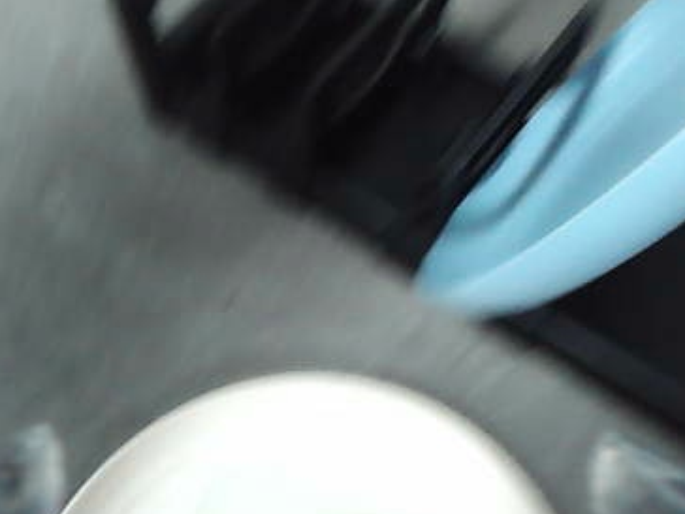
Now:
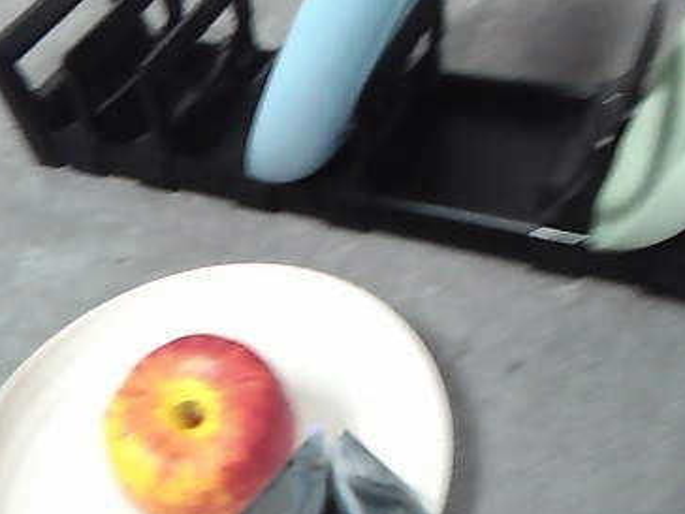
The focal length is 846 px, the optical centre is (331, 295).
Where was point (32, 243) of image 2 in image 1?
[131, 239]
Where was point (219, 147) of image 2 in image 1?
[368, 158]
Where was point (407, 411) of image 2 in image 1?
out of view
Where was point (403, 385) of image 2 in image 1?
out of view
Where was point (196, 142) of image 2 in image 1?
[347, 157]
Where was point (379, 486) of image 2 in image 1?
on the gripper
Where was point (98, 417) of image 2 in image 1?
out of view
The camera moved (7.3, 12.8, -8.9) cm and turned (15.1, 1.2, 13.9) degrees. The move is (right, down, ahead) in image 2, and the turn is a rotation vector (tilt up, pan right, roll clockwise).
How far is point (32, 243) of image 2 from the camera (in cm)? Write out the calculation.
In image 1: (131, 239)
Lens distortion: small
With the camera's turn undone = (131, 239) rotated by (-15.1, -1.2, -13.9) degrees = (127, 516)
Disparity in y = 516 - 243 = 273 px
Pixels from centre = 516 - 295 = 221 px
Depth = (focal length * move down - pixels from centre * move ahead) / disparity = (846 * 12.8 - 221 * (-8.9)) / 273 = (10828.8 - (-1966.9)) / 273 = 12795.7 / 273 = 46.9 cm
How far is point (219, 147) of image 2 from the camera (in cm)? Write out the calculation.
In image 1: (368, 158)
Lens distortion: small
With the camera's turn undone = (368, 158) rotated by (-15.1, -1.2, -13.9) degrees = (343, 378)
Disparity in y = 378 - 147 = 231 px
Pixels from centre = 378 - 295 = 83 px
Depth = (focal length * move down - pixels from centre * move ahead) / disparity = (846 * 12.8 - 83 * (-8.9)) / 231 = (10828.8 - (-738.7)) / 231 = 11567.5 / 231 = 50.1 cm
